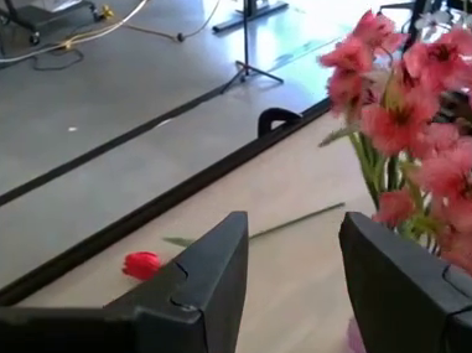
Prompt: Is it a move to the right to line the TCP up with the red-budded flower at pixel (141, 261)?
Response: no

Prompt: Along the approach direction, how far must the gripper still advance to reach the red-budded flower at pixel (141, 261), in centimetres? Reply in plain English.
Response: The red-budded flower at pixel (141, 261) lies ahead of the gripper tips, along the gripper axis, by 33.4 centimetres.

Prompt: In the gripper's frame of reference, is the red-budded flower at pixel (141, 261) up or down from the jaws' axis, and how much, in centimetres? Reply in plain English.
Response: The gripper's vertical error to the red-budded flower at pixel (141, 261), expressed in its own frame, is 23.6 centimetres down.

